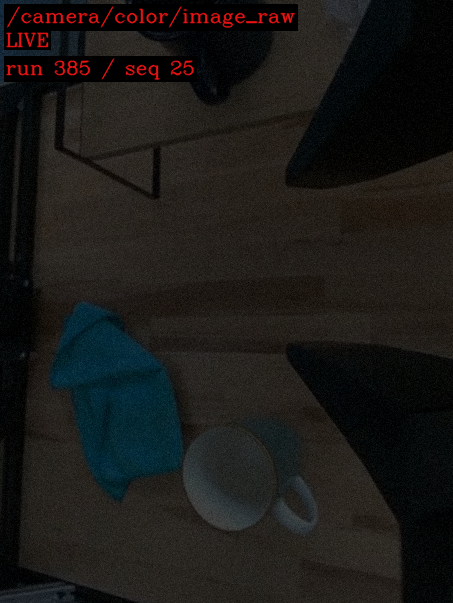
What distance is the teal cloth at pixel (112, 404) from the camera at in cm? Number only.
60.7
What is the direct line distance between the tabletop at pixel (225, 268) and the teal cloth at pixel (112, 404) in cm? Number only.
23.2
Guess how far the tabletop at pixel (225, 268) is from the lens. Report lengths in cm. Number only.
57.9
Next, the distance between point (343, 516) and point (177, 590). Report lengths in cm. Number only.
23.7
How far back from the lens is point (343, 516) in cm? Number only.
48.8
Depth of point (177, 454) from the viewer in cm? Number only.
56.2
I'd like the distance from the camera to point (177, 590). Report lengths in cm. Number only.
56.4
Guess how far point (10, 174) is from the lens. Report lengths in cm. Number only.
76.4
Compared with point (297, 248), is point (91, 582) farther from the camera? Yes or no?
yes
